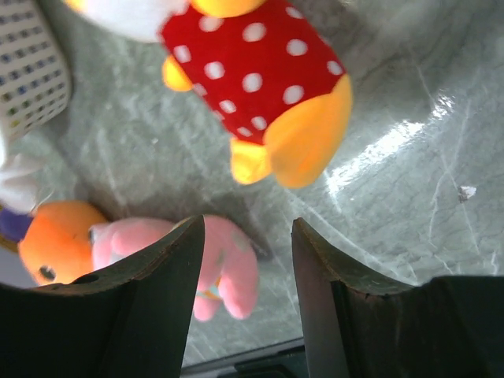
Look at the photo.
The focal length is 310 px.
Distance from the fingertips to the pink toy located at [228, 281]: 126 millimetres.
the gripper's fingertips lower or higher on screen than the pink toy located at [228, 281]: Higher.
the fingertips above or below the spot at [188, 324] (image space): Above.
